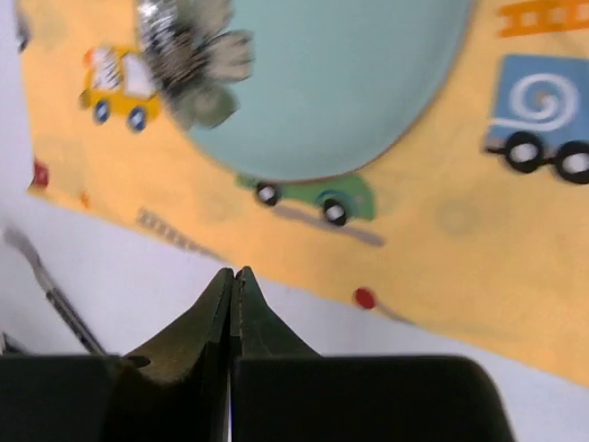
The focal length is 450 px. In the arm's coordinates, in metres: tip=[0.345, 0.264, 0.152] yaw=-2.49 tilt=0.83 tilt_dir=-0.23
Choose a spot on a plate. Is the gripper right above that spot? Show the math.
Plate: at (358, 27)
Going straight down, the gripper lands at: (371, 203)
Offset right in the picture ~ -0.009 m
Offset up in the picture ~ 0.091 m
Picture right, in the arm's axes = (cos(yaw), sin(yaw)) = (cos(-2.49), sin(-2.49)) = (-0.795, -0.606)
Picture up, in the arm's axes = (-sin(yaw), cos(yaw)) = (0.606, -0.795)
Move = offset right * picture right + offset up * picture up = -0.009 * (-0.795, -0.606) + 0.091 * (0.606, -0.795) = (0.062, -0.067) m
New position = tip + move = (0.345, 0.264) + (0.062, -0.067) = (0.407, 0.197) m
Distance to move = sqrt(0.062**2 + (-0.067)**2) = 0.091 m
Lined up (within 0.02 m)? 0.091 >= 0.02, so no
